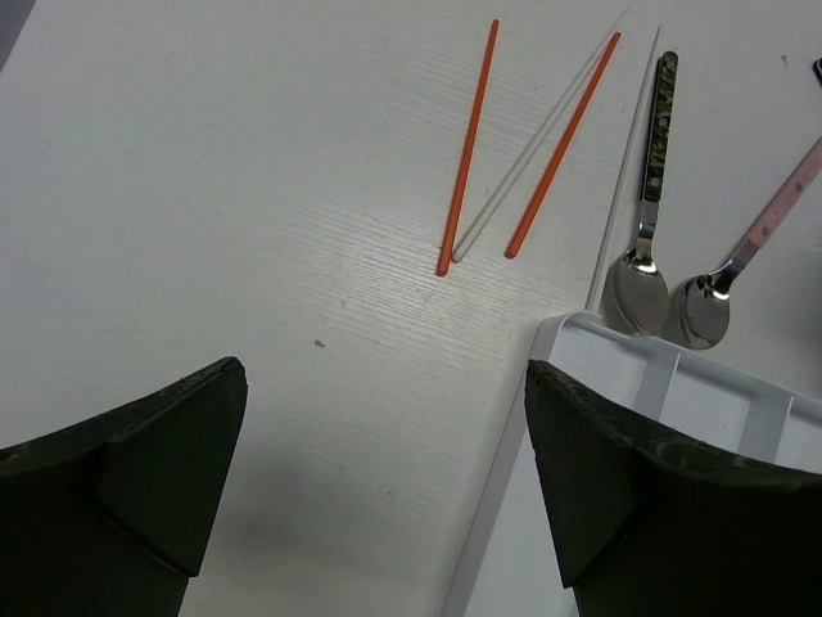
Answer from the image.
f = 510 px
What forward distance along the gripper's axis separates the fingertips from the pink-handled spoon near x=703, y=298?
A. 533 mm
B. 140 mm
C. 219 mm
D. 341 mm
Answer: B
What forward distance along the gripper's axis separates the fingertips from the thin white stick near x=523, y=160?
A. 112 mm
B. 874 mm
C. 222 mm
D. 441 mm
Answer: C
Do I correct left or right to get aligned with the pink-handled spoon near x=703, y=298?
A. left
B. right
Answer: B
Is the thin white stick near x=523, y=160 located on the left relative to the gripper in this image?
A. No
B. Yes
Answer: A
